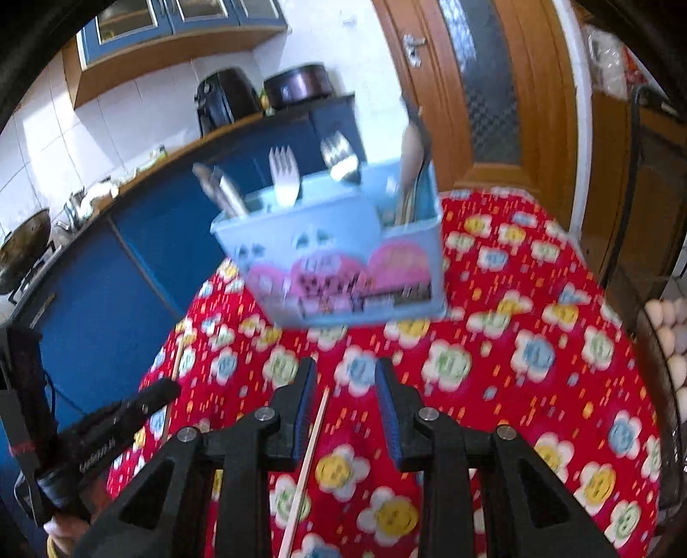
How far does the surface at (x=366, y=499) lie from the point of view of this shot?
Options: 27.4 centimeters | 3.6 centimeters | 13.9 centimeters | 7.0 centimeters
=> 13.9 centimeters
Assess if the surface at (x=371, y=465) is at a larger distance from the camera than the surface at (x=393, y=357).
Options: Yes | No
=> No
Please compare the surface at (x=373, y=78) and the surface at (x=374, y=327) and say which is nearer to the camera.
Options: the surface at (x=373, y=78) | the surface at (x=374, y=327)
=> the surface at (x=374, y=327)
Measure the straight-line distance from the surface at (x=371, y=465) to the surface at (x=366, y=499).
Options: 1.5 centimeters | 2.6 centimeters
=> 2.6 centimeters
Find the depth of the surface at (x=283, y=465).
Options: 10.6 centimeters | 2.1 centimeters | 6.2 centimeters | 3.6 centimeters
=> 6.2 centimeters
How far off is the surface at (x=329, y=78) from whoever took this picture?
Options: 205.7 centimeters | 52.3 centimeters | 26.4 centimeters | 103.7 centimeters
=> 103.7 centimeters
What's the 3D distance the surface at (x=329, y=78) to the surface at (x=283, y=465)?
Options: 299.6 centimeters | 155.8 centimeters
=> 155.8 centimeters
